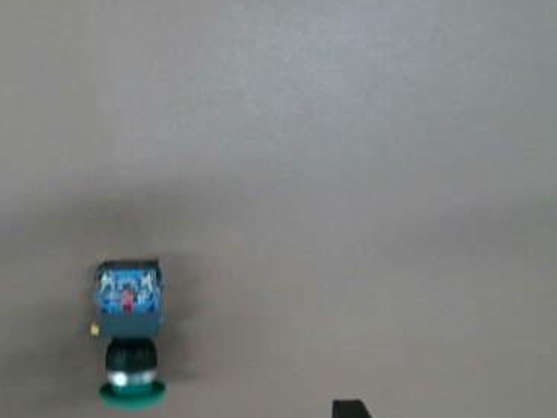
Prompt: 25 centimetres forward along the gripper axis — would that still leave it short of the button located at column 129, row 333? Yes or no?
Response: no

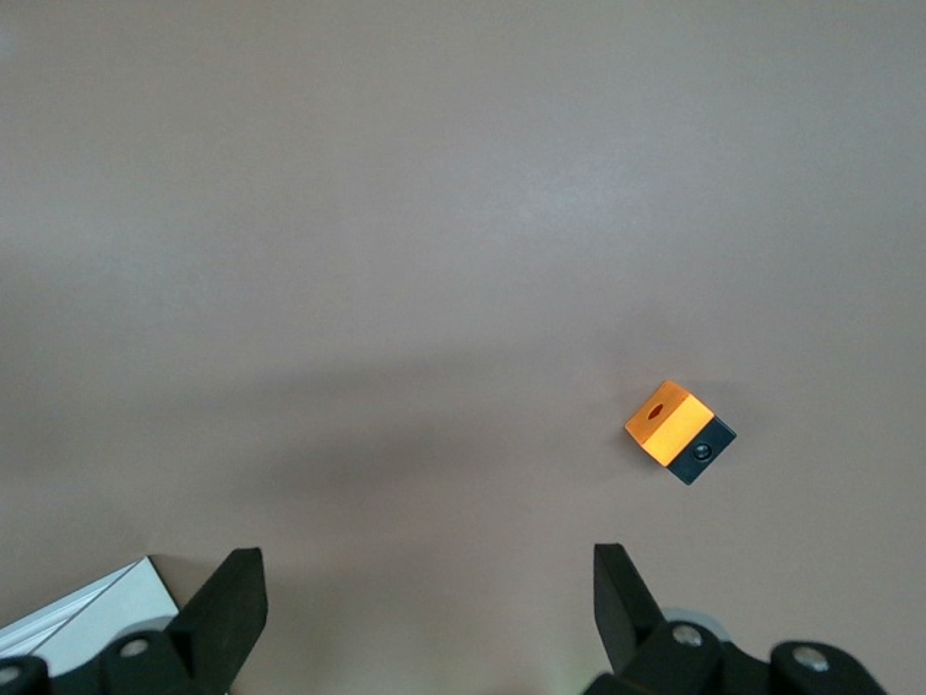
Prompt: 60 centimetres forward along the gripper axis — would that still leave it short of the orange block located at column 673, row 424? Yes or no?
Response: no

